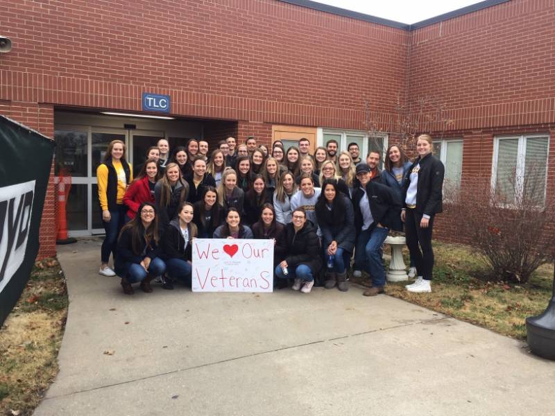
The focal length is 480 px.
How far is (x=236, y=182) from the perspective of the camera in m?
6.68

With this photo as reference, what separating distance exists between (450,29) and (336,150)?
16.8 ft

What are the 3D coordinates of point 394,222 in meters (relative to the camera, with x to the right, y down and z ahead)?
(1.54, 0.20, 6.34)

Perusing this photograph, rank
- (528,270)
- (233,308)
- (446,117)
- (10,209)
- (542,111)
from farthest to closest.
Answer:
(446,117) > (542,111) > (528,270) > (233,308) > (10,209)

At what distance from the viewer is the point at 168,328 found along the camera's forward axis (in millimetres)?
4852

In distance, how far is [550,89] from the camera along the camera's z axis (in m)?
8.96

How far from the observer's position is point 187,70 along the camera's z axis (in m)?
8.95

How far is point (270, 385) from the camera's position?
363 centimetres

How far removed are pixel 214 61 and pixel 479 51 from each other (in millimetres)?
5604

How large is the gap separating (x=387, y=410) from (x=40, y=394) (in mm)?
2484

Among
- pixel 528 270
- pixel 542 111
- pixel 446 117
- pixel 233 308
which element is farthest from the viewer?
pixel 446 117

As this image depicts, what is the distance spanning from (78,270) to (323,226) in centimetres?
379

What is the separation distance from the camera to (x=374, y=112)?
1125 cm

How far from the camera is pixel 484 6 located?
33.0 ft

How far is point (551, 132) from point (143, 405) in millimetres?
8694

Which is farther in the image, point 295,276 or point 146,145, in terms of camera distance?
point 146,145

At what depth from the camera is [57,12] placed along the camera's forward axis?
7.83 m

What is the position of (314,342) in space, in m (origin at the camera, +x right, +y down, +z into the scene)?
(0.35, 1.27, 4.53)

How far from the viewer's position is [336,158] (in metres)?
7.88

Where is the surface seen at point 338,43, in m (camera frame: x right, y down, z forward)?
(1.36, -3.64, 10.62)

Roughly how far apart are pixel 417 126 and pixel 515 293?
5.87 m

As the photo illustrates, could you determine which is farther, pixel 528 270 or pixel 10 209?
pixel 528 270

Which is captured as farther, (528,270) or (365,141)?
(365,141)
